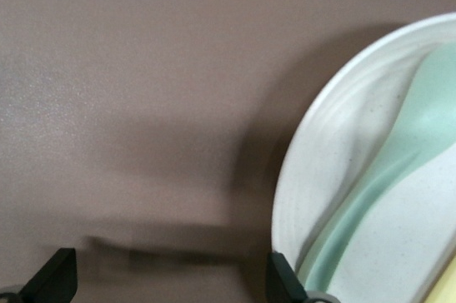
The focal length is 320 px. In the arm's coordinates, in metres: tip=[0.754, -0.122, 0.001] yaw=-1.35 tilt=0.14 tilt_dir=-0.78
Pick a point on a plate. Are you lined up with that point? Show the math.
Plate: at (401, 245)
Spot straight below the gripper: (171, 268)
Gap right in the image ≈ 0.123 m
Gap up in the image ≈ 0.006 m
Image right, in the arm's axes = (cos(yaw), sin(yaw)) = (cos(-1.35), sin(-1.35)) = (0.219, -0.976)
Image up, in the arm's axes = (-sin(yaw), cos(yaw)) = (0.976, 0.219)
Move = gap right × image right + gap up × image up = 0.123 × (0.219, -0.976) + 0.006 × (0.976, 0.219) = (0.033, -0.119) m
New position = tip + move = (0.754, -0.122) + (0.033, -0.119) = (0.787, -0.241) m
Length of the move = √(0.033² + (-0.119)²) = 0.123 m
Lined up (within 0.02 m)? 0.123 ≥ 0.02, so no
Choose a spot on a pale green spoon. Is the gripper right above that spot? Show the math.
Pale green spoon: at (423, 131)
Spot straight below the gripper: (171, 268)
Gap right in the image ≈ 0.131 m
Gap up in the image ≈ 0.068 m
Image right, in the arm's axes = (cos(yaw), sin(yaw)) = (cos(-1.35), sin(-1.35)) = (0.219, -0.976)
Image up, in the arm's axes = (-sin(yaw), cos(yaw)) = (0.976, 0.219)
Move = gap right × image right + gap up × image up = 0.131 × (0.219, -0.976) + 0.068 × (0.976, 0.219) = (0.095, -0.113) m
New position = tip + move = (0.754, -0.122) + (0.095, -0.113) = (0.849, -0.235) m
Length of the move = √(0.095² + (-0.113)²) = 0.148 m
Lined up (within 0.02 m)? 0.148 ≥ 0.02, so no
